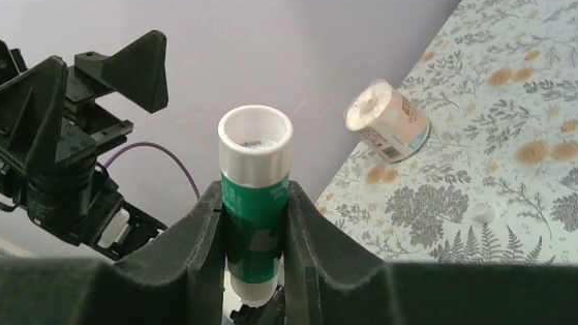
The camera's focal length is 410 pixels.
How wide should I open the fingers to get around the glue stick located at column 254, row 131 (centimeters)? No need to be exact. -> 2cm
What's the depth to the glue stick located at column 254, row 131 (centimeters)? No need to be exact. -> 11cm
